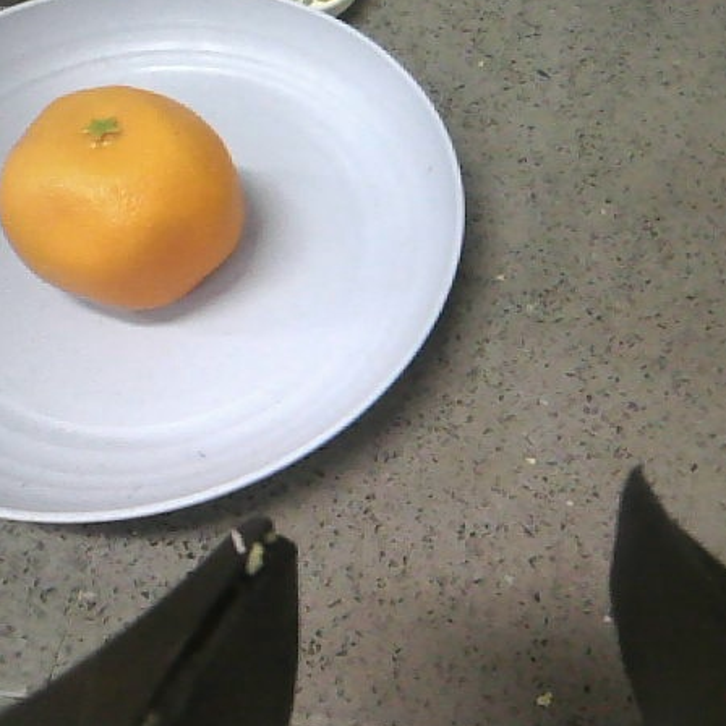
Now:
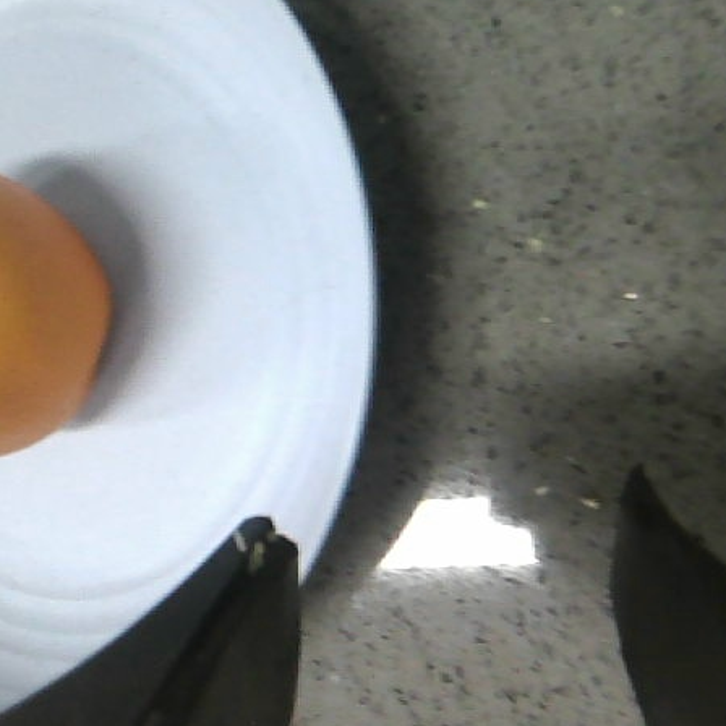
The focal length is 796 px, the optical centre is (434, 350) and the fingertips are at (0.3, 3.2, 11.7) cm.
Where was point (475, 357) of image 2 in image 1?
[475, 360]
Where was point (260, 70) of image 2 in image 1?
[393, 158]
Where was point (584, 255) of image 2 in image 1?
[558, 322]
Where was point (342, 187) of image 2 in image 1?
[430, 235]
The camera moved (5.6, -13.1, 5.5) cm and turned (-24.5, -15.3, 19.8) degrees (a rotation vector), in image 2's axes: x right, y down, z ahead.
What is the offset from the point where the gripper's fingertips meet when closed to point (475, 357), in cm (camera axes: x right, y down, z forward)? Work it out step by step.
Match in image 1: (475, 360)
Lens distortion: small
With the camera's turn undone = (475, 360) rotated by (24.5, 15.3, -19.8) degrees = (646, -64)
Shift in y = -64 - 357 = -421 px
Pixels from centre = -64 - 350 = -414 px
Depth = (focal length * move down - pixels from centre * move ahead) / shift = (796 * (-13.1) - (-414) * 5.5) / (-421) = (-10427.6 - (-2277)) / (-421) = -8150.6 / (-421) = 19.4 cm
Right of the camera = (x - centre x) * depth / focal length = (475 - 434) * 19.4 / 796 = 1.0 cm
Down from the camera = (y - centre y) * depth / focal length = (357 - 350) * 19.4 / 796 = 0.2 cm
Offset = (right, down, depth) - fingertips = (1.0, 0.2, 19.4) - (0.3, 3.2, 11.7) = (0.7, -3.0, 7.7) cm
If I closed now, would that point be between the fingertips? no
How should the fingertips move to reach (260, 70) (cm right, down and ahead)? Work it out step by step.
Match in image 1: (393, 158)
Lens distortion: small
With the camera's turn undone = (393, 158) rotated by (24.5, 15.3, -19.8) degrees = (474, -279)
Shift in y = -279 - 70 = -349 px
Pixels from centre = -279 - 350 = -629 px
Depth = (focal length * move down - pixels from centre * move ahead) / shift = (796 * (-13.1) - (-629) * 5.5) / (-349) = (-10427.6 - (-3459.5)) / (-349) = -6968.1 / (-349) = 20.0 cm
Right of the camera = (x - centre x) * depth / focal length = (260 - 434) * 20.0 / 796 = -4.4 cm
Down from the camera = (y - centre y) * depth / focal length = (70 - 350) * 20.0 / 796 = -7.0 cm
Offset = (right, down, depth) - fingertips = (-4.4, -7.0, 20.0) - (0.3, 3.2, 11.7) = (-4.7, -10.2, 8.3) cm
If I closed now, would that point be between the fingertips? no
